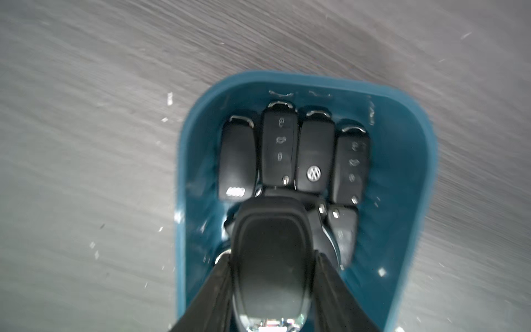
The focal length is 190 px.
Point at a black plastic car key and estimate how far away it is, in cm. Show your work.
Location: (316, 136)
Edge pixels: (297, 153), (332, 157)
Size in the image = √((332 - 297)² + (157 - 153)²) = 35 px
Real size ≈ 3.1 cm
Depth = focal length × real size / size in the image = 190 × 3.1 / 35 = 16.8 cm
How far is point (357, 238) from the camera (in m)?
0.178
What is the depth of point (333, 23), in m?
0.156
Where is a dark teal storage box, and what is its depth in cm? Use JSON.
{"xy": [375, 282], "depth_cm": 15.3}
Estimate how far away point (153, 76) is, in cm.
15.4
